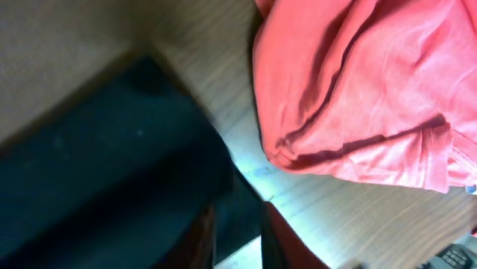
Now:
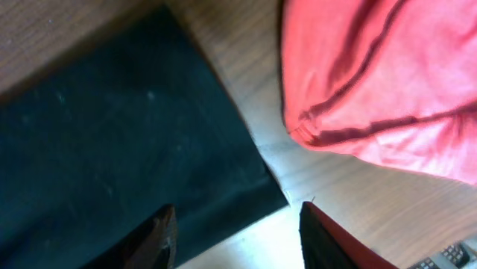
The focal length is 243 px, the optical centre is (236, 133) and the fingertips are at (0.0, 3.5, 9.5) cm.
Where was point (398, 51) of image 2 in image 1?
[358, 81]
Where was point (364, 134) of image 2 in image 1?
[338, 155]
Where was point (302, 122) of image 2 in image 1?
[279, 148]
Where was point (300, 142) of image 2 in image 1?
[280, 167]
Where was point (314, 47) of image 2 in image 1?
[283, 83]
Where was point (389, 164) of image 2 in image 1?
[366, 180]
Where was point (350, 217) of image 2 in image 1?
[337, 232]
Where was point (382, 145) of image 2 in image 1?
[356, 163]
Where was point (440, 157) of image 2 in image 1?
[411, 170]
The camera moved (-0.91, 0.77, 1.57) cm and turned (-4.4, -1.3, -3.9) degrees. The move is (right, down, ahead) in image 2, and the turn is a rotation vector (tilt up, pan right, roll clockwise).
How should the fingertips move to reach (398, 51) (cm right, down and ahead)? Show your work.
In image 1: (358, 81)
Lens distortion: small
With the camera's turn undone = (358, 81) rotated by (4.4, 1.3, 3.9) degrees = (371, 69)
Disparity in x = 371 - 398 = -27 px
Pixels from centre = 371 - 236 = 135 px
Depth = (focal length * move right - pixels from centre * move ahead) / disparity = (243 * (-0.91) - 135 * 1.57) / (-27) = (-221.13 - 211.95) / (-27) = -433.08 / (-27) = 16.0 cm
Right of the camera = (x - centre x) * depth / focal length = (398 - 236) * 16.0 / 243 = 10.7 cm
Down from the camera = (y - centre y) * depth / focal length = (51 - 133) * 16.0 / 243 = -5.4 cm
Offset = (right, down, depth) - fingertips = (10.7, -5.4, 16.0) - (0.0, 3.5, 9.5) = (10.7, -8.9, 6.5) cm
Would the fingertips close on that exact spot? no
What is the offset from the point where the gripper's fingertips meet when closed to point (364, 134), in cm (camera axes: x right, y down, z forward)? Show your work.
In image 1: (338, 155)
Lens distortion: small
With the camera's turn undone = (338, 155) rotated by (4.4, 1.3, 3.9) degrees = (343, 144)
Disparity in x = 343 - 364 = -21 px
Pixels from centre = 343 - 236 = 107 px
Depth = (focal length * move right - pixels from centre * move ahead) / disparity = (243 * (-0.91) - 107 * 1.57) / (-21) = (-221.13 - 167.99) / (-21) = -389.12 / (-21) = 18.5 cm
Right of the camera: about 9.9 cm
Down from the camera: about 0.1 cm
Offset = (right, down, depth) - fingertips = (9.9, 0.1, 18.5) - (0.0, 3.5, 9.5) = (9.9, -3.4, 9.0) cm
Would the fingertips close on that exact spot? no
